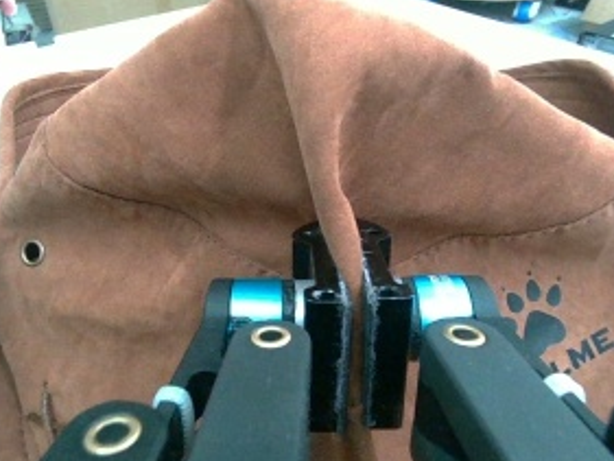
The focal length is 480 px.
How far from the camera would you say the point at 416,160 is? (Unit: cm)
13 centimeters

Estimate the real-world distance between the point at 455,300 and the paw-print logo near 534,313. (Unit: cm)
9 centimeters

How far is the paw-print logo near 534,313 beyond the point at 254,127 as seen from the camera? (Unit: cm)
4 centimeters

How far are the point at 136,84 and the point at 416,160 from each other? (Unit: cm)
8 centimeters

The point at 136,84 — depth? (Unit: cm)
12 centimeters

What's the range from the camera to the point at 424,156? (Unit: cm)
13 centimeters

